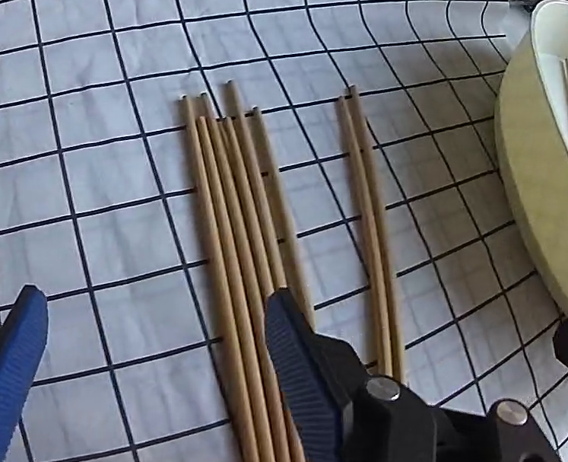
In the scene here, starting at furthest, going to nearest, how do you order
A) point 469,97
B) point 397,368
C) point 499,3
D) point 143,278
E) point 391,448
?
point 499,3 > point 469,97 > point 397,368 > point 143,278 > point 391,448

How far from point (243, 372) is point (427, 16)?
31.7 cm

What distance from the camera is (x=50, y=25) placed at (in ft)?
0.80

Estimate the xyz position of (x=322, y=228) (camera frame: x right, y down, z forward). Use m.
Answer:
(0.022, -0.001, 0.258)

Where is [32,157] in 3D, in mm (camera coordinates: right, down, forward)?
(-133, -38, 220)

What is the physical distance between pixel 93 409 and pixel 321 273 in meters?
0.13

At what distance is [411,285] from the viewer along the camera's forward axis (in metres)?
0.26

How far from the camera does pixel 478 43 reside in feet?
1.24

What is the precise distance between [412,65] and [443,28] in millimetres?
71

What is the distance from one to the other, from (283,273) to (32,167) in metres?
0.14

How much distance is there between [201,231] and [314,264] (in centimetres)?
6.3

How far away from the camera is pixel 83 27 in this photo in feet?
0.83

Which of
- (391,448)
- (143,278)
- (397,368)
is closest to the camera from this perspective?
(391,448)

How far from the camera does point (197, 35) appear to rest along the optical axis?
0.28m

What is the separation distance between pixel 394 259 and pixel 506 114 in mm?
138

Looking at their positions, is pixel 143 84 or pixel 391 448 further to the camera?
pixel 143 84

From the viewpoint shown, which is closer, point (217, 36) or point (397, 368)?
point (397, 368)

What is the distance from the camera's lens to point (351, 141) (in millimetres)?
283

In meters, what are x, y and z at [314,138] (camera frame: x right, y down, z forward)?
(0.019, -0.055, 0.280)

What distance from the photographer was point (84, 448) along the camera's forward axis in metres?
0.18

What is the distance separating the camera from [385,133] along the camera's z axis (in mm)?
299

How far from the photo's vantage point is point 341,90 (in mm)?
302

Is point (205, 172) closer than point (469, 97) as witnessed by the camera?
Yes
